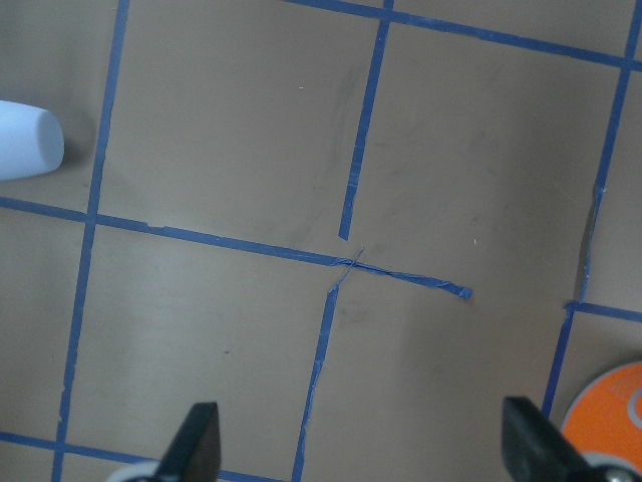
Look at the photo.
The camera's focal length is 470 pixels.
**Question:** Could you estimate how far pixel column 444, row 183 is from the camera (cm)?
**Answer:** 45 cm.

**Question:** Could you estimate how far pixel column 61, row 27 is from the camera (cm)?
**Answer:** 43 cm.

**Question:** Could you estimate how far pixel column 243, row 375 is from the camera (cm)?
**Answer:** 47 cm.

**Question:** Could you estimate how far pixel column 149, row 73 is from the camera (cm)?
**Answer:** 44 cm.

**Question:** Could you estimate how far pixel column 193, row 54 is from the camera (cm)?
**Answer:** 44 cm.

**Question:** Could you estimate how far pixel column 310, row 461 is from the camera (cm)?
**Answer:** 48 cm.

